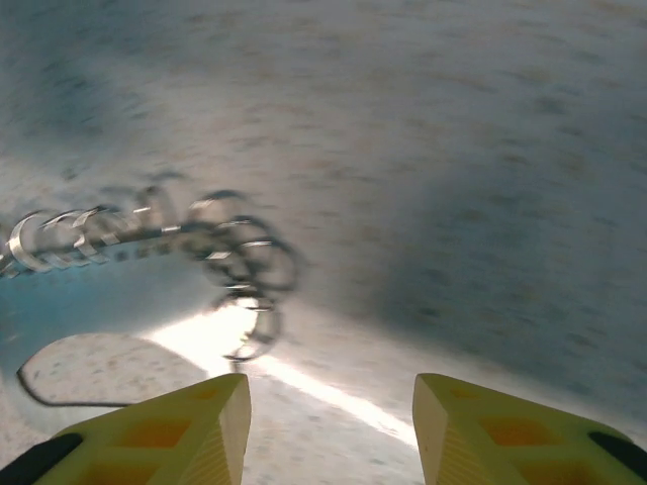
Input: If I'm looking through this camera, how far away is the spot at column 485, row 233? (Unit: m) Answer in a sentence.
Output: The range from the camera to the spot at column 485, row 233 is 0.106 metres.
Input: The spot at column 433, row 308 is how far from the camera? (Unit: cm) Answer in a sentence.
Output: The spot at column 433, row 308 is at a depth of 11.2 centimetres.
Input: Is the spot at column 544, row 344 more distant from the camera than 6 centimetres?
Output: Yes.
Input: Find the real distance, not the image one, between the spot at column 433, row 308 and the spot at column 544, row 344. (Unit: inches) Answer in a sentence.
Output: In the real scene, the spot at column 433, row 308 and the spot at column 544, row 344 are separated by 1.2 inches, point to point.
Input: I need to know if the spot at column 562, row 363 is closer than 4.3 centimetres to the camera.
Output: No.
